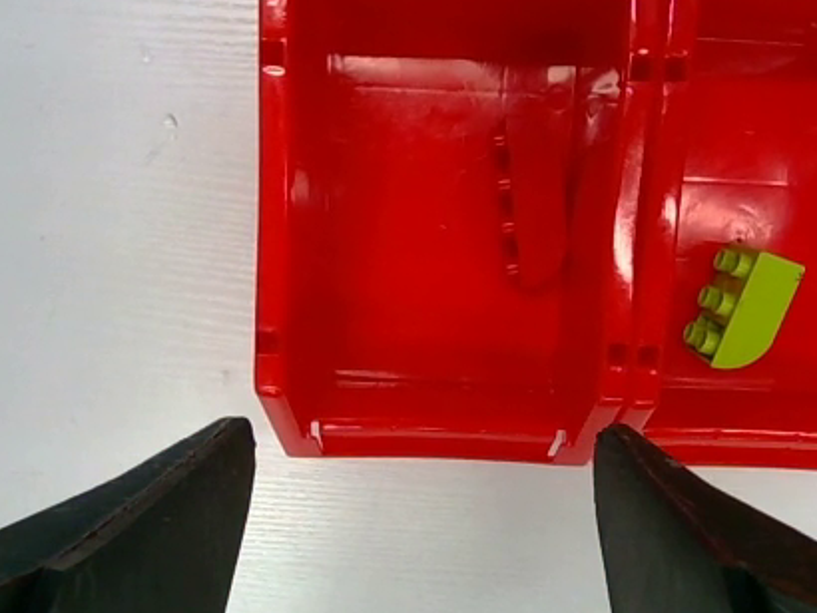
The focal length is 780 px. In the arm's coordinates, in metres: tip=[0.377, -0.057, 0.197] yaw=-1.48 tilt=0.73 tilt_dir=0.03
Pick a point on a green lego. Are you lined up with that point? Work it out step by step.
Green lego: at (748, 297)
Where the gripper would land if it went straight down: (410, 325)
Gap right in the image ~ 0.126 m
Gap up in the image ~ 0.015 m
Image right, in the arm's axes = (cos(yaw), sin(yaw)) = (cos(-1.48), sin(-1.48)) = (0.091, -0.996)
Image up, in the arm's axes = (-sin(yaw), cos(yaw)) = (0.996, 0.091)
Move = gap right * image right + gap up * image up = 0.126 * (0.091, -0.996) + 0.015 * (0.996, 0.091) = (0.026, -0.124) m
Goal = tip + move = (0.377, -0.057) + (0.026, -0.124) = (0.403, -0.181) m
Distance to move = sqrt(0.026**2 + (-0.124)**2) = 0.127 m
Lined up (within 0.02 m)? 0.127 >= 0.02, so no
